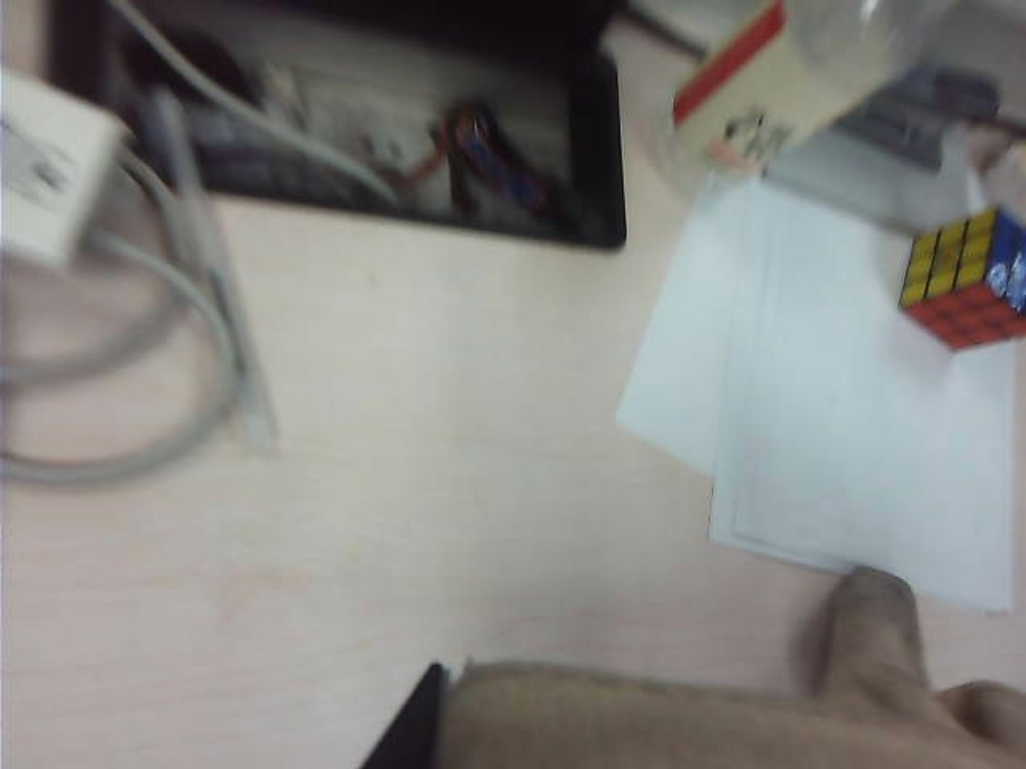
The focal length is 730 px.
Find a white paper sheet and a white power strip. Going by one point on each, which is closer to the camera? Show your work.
White paper sheet: pixel (868, 436), depth: about 44.8 cm
White power strip: pixel (61, 143), depth: about 25.2 cm
Depths: 25.2 < 44.8
Answer: white power strip
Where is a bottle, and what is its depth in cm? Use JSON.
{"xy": [807, 60], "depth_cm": 32.9}
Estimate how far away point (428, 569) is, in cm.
32.5
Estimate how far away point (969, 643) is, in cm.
45.1
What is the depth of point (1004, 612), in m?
0.47
